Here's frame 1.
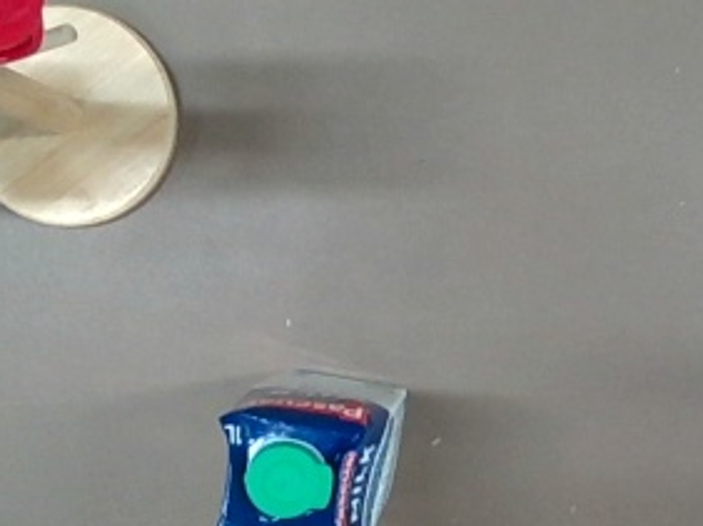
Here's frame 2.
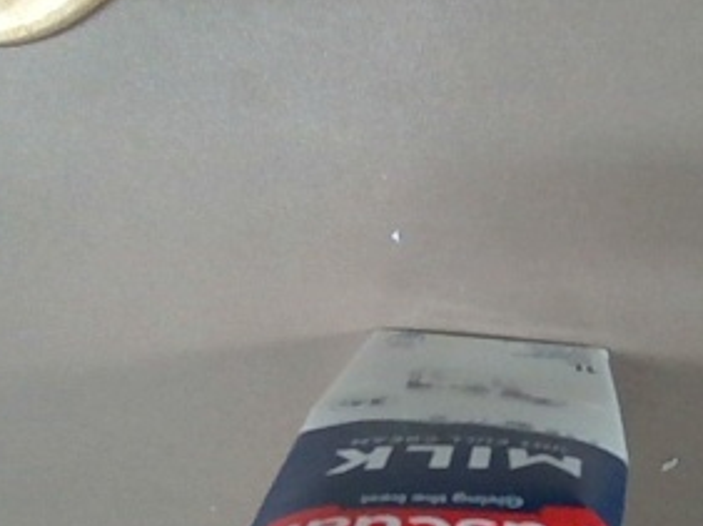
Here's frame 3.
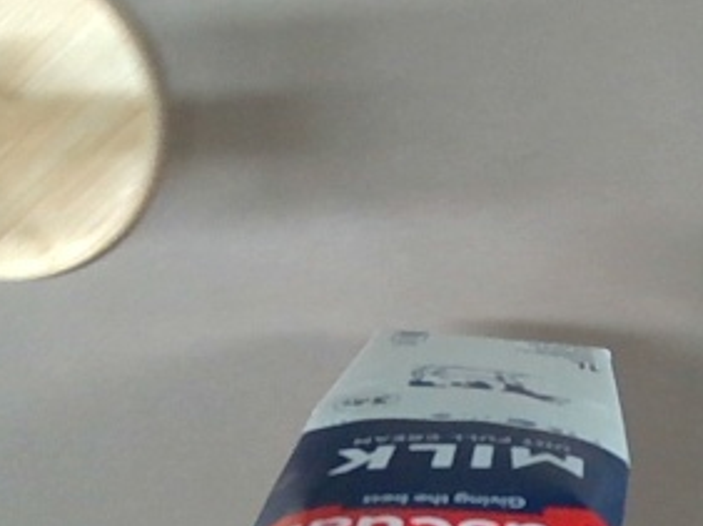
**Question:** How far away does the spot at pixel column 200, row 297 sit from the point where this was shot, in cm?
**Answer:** 40.5 cm

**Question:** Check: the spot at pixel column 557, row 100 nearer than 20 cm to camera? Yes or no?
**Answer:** no

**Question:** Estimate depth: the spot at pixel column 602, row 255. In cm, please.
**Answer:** 37.3 cm

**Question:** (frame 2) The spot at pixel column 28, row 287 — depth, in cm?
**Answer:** 33.3 cm

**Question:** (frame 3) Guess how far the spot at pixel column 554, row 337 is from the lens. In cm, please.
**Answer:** 37.7 cm

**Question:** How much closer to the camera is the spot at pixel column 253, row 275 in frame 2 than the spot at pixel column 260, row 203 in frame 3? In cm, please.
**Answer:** 8.0 cm

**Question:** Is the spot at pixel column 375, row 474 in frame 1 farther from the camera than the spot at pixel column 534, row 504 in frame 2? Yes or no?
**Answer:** yes

